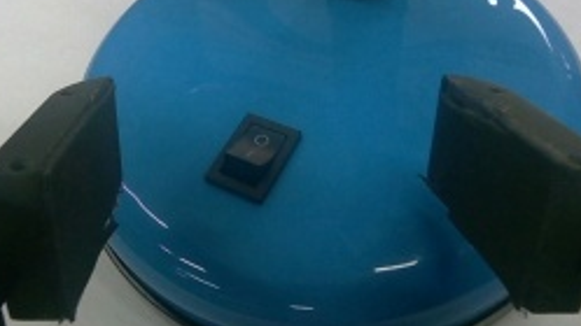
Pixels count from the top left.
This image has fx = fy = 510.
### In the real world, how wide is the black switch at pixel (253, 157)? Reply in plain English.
roughly 1.4 cm

